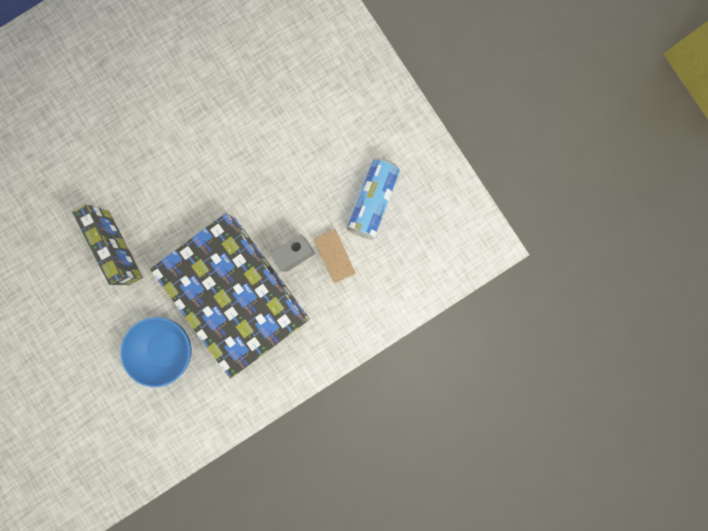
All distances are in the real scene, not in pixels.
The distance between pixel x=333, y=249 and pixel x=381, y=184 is 138 mm.
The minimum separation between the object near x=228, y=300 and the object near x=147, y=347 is 24 mm.
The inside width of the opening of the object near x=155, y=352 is 111 mm.
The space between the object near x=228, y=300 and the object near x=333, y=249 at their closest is 72 mm.
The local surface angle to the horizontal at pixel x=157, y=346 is 0°.
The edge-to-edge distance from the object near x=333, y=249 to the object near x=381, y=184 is 18 mm.
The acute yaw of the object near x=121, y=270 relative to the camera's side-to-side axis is 62°.
